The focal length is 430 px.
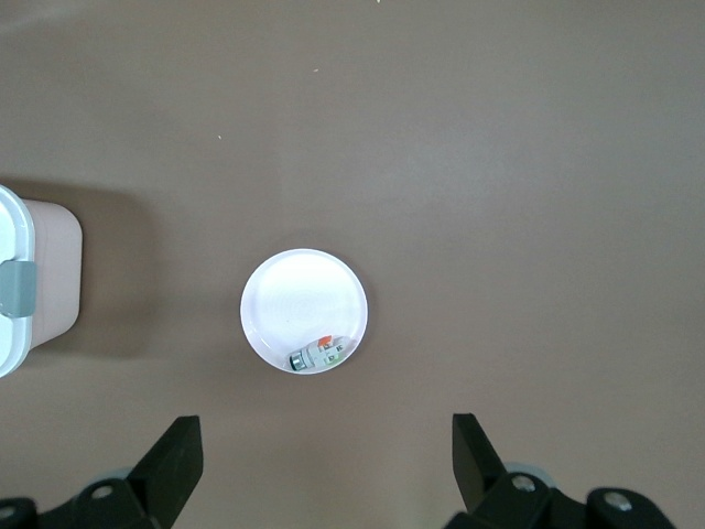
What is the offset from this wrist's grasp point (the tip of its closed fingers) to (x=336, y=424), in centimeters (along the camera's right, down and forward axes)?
(-1.8, 18.3, 48.9)

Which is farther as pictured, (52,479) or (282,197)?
(52,479)

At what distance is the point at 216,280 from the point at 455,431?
21.37 inches

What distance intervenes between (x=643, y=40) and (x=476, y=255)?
1.238ft

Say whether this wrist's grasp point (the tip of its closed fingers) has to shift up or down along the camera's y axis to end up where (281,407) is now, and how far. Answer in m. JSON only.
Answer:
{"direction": "down", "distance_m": 0.156}

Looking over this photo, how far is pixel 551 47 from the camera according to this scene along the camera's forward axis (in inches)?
23.41

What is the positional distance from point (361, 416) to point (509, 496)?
57.9 cm

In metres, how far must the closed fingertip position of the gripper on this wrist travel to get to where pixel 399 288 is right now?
0.474

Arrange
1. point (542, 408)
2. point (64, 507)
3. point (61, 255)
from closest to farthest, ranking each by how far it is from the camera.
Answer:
point (64, 507) → point (61, 255) → point (542, 408)

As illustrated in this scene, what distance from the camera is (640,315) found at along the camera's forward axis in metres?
0.629

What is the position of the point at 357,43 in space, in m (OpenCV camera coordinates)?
(0.003, -0.314, 0.599)

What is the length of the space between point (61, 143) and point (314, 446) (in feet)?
1.933

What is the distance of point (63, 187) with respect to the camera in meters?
0.625

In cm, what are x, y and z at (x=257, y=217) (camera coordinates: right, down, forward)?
(-14.3, -7.1, 62.5)

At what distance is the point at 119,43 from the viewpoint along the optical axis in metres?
0.604

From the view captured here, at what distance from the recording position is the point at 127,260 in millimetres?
634

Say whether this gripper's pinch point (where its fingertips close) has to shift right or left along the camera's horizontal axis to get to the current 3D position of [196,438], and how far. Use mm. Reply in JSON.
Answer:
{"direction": "left", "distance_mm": 44}

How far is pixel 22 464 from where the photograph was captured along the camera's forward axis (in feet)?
2.185

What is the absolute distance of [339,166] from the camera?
24.25 inches

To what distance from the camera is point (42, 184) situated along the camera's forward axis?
2.049ft

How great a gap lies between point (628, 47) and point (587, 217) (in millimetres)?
241

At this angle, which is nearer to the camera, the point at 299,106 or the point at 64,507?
the point at 64,507

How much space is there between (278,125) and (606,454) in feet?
2.301

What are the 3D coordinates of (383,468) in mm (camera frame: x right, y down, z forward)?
(45, 314, 658)

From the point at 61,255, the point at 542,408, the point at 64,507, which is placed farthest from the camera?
the point at 542,408

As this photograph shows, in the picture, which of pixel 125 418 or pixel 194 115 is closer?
pixel 194 115

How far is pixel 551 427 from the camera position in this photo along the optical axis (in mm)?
647
